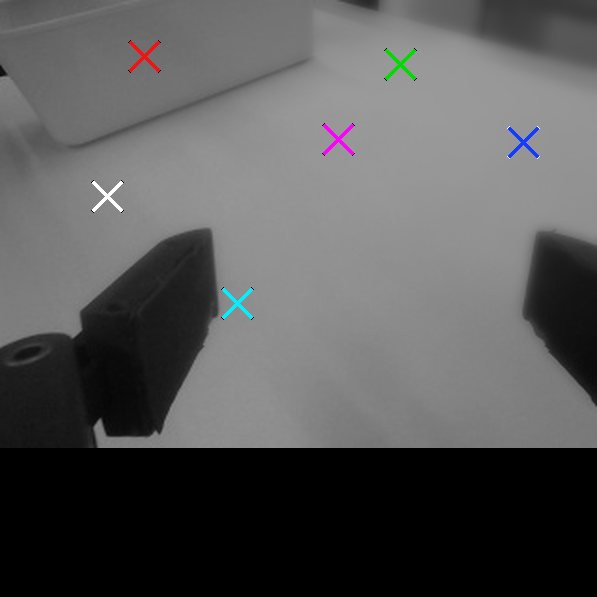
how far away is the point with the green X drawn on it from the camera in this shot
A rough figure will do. Depth: 408 millimetres.
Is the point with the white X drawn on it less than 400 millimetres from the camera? yes
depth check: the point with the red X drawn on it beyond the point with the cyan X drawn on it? yes
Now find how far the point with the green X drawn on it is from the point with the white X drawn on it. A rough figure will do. approx 300 millimetres
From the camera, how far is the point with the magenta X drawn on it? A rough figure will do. Roughly 321 millimetres from the viewpoint.
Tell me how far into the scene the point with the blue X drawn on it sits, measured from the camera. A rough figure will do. About 292 millimetres.
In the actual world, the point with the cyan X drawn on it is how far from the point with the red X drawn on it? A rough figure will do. 232 millimetres
